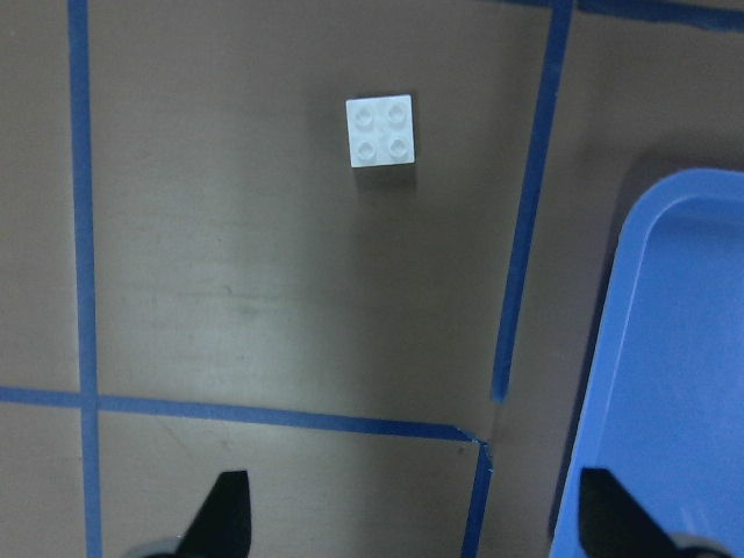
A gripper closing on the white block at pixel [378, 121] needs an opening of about 3 cm.
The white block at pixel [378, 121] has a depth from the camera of 28 cm.
